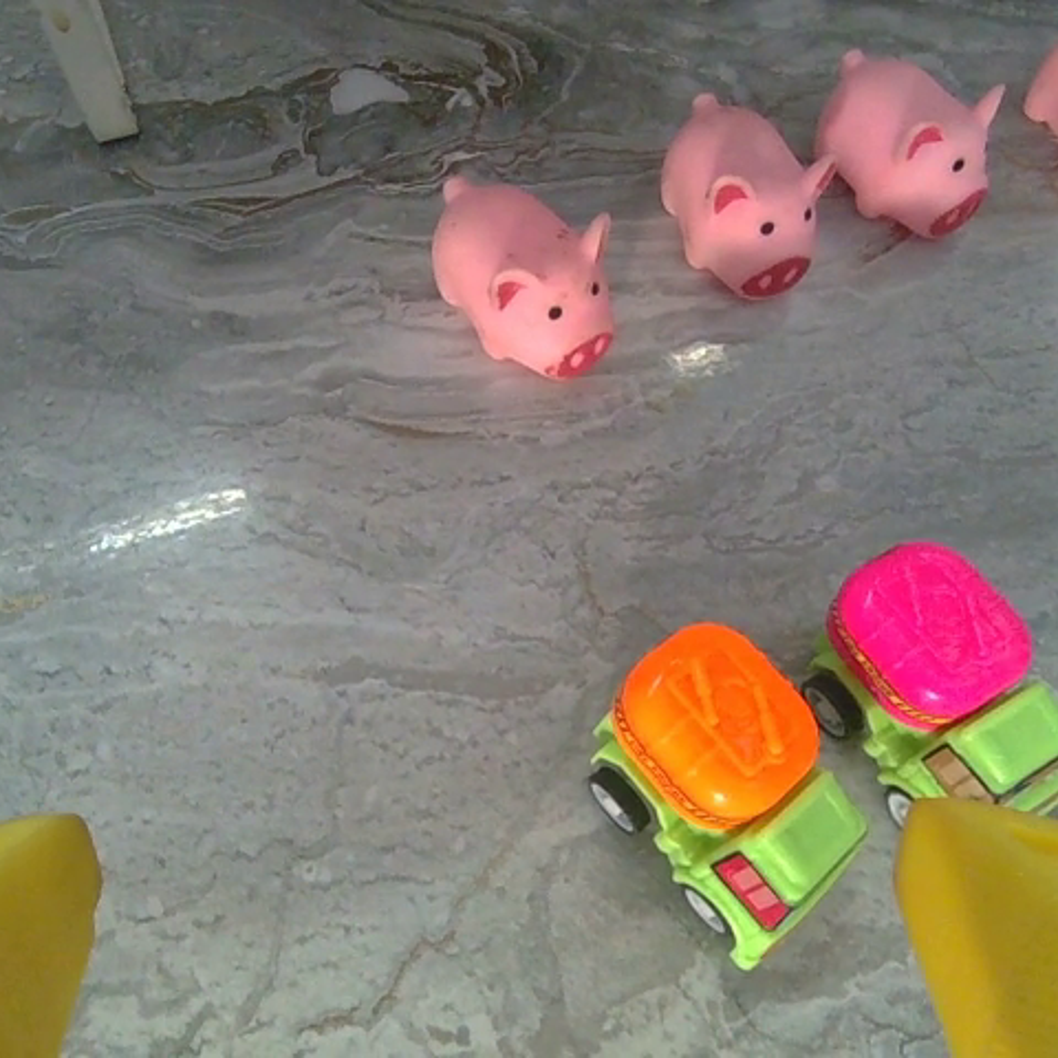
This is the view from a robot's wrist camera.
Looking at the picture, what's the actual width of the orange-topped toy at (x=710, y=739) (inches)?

1.7 in

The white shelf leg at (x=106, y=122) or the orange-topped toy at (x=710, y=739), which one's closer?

the orange-topped toy

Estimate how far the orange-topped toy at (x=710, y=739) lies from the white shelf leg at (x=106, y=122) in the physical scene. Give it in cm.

21.2 cm

